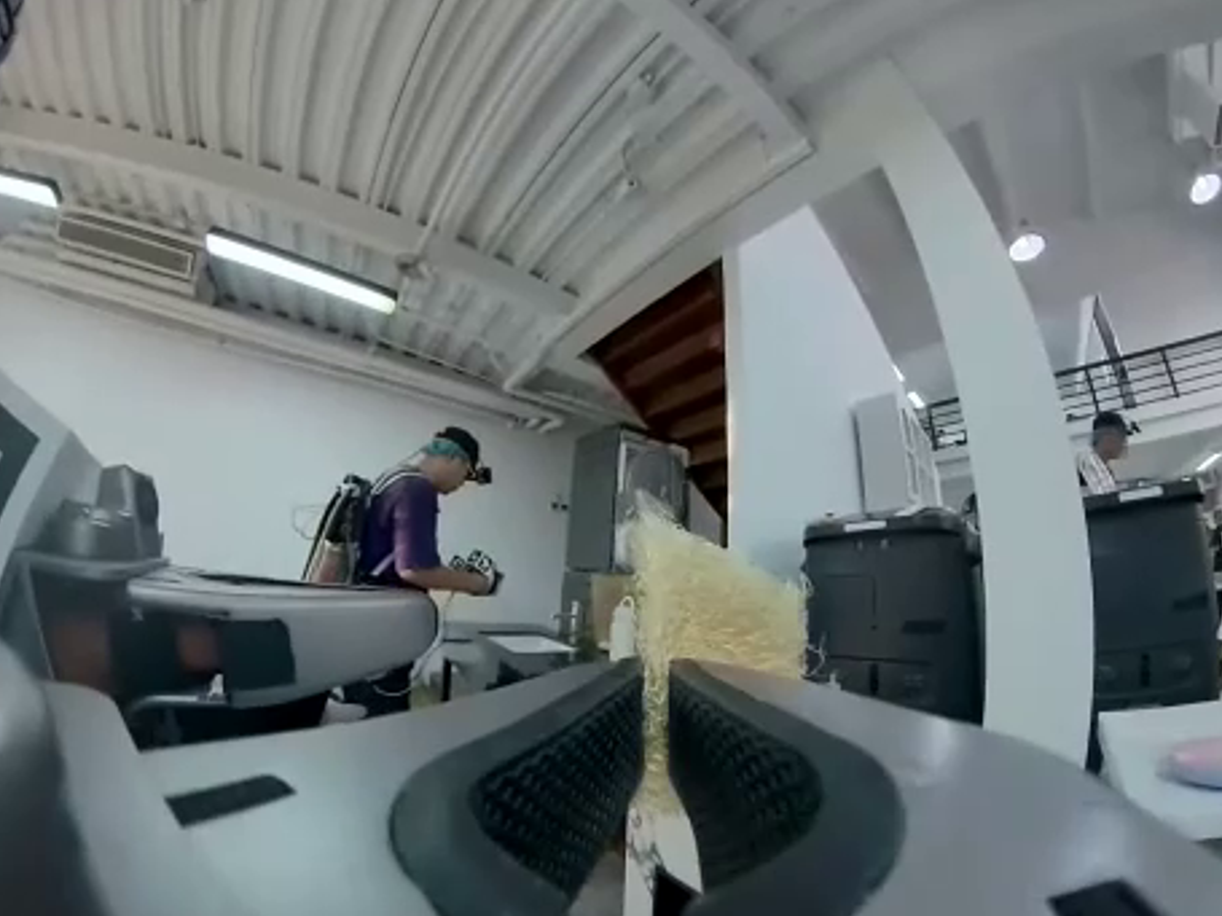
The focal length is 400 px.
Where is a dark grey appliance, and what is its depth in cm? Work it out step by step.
Location: (621, 466)
Endpoints: (570, 497), (685, 506)
Size in the image = √((685 - 570)² + (506 - 497)²) = 115 px
Real size ≈ 75.9 cm
Depth = focal length × real size / size in the image = 400 × 75.9 / 115 = 264.0 cm
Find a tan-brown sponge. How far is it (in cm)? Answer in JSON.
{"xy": [705, 605], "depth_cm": 11.9}
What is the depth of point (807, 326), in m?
2.349
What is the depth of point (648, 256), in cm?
208.5
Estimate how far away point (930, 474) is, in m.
2.667
